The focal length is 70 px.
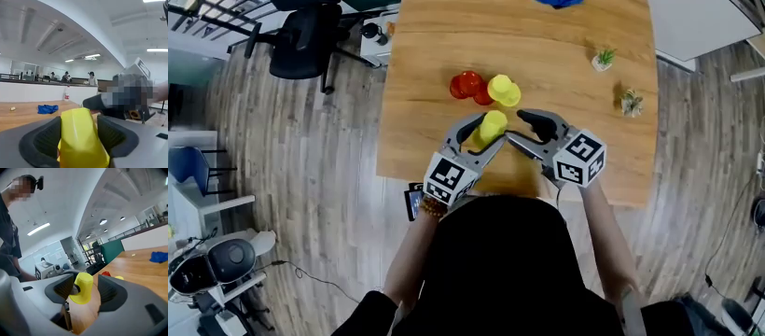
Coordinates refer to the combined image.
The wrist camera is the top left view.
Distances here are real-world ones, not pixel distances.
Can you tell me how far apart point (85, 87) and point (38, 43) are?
15.892 ft

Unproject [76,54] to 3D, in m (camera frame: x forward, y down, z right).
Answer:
(5.301, -2.260, -0.535)

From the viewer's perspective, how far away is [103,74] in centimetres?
517.0

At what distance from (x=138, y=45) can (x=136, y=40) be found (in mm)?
423

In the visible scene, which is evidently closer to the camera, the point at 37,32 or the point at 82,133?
the point at 82,133

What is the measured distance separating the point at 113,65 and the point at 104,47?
3.193 m

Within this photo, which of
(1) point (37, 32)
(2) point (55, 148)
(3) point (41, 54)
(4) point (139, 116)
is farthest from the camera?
(3) point (41, 54)

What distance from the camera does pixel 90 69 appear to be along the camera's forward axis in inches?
222.76

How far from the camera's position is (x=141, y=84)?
134 millimetres

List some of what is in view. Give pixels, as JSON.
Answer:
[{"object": "yellow cup", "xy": [81, 149]}]

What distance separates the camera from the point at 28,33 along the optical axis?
9.431 ft

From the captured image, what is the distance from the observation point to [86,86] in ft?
4.447

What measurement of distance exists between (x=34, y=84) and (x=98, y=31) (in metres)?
1.942

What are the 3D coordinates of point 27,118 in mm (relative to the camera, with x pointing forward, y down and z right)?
(389, 244, -387)

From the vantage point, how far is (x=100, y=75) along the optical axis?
5.285 meters

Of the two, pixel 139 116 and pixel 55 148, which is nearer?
pixel 55 148

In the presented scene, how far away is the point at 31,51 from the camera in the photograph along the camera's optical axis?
4.232m

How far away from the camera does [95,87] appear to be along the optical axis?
1.598m
